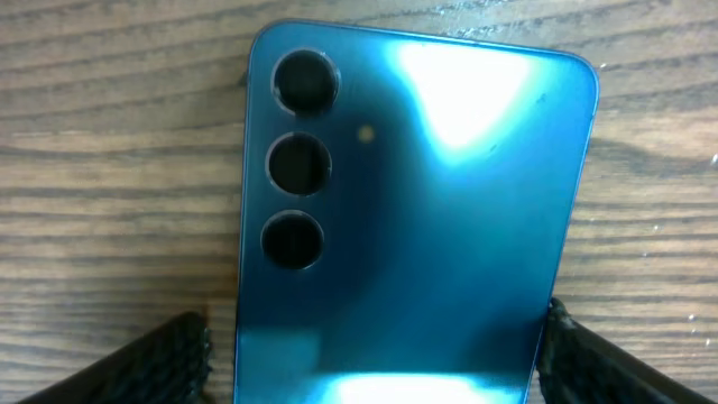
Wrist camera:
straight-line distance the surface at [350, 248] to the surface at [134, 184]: 2.2 in
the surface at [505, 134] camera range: 3.1 in
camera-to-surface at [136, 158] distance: 3.5 in
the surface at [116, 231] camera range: 3.6 in
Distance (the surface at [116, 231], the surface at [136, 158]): 0.8 in
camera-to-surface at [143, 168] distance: 3.5 in
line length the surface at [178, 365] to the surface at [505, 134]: 3.6 in
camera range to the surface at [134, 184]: 3.5 in
